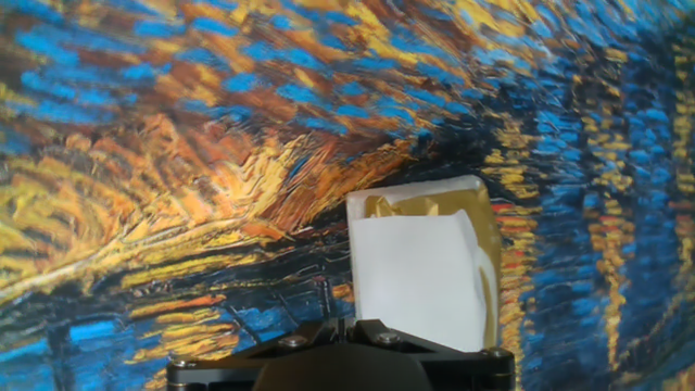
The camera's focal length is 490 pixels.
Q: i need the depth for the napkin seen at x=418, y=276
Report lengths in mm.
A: 268 millimetres
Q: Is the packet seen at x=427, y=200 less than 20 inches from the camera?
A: Yes
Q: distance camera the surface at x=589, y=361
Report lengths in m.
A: 0.460 metres
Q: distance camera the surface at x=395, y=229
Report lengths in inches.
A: 10.6 inches
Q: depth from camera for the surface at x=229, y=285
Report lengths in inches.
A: 11.0 inches
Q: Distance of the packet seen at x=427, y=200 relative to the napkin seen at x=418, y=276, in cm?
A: 4.5 centimetres
